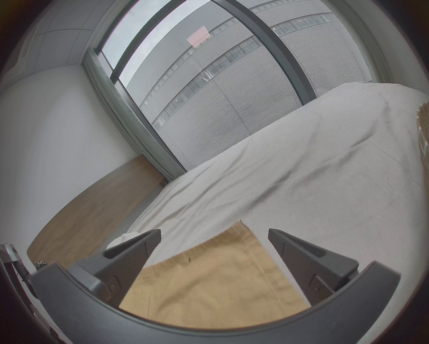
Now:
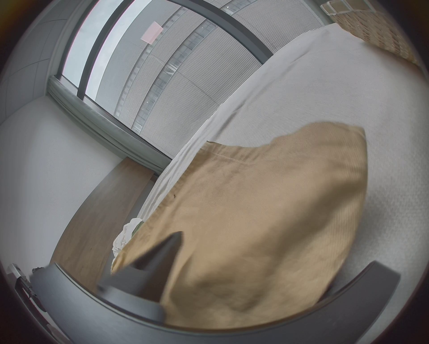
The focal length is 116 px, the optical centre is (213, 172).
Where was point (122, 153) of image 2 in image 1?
[138, 150]
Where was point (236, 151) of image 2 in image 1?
[271, 270]
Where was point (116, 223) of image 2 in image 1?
[113, 220]
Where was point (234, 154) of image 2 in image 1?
[268, 271]
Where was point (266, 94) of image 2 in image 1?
[320, 191]
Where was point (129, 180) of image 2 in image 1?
[137, 179]
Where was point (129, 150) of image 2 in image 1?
[146, 149]
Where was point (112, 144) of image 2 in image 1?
[131, 138]
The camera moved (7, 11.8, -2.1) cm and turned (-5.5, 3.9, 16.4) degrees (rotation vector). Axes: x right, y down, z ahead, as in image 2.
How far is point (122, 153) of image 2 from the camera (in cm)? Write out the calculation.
Match in image 1: (138, 150)
Lens distortion: too large to triangulate
Estimated depth ≈ 111.7 cm
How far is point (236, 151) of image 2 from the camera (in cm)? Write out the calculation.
Match in image 1: (271, 270)
Lens distortion: too large to triangulate
Estimated depth ≈ 14.9 cm
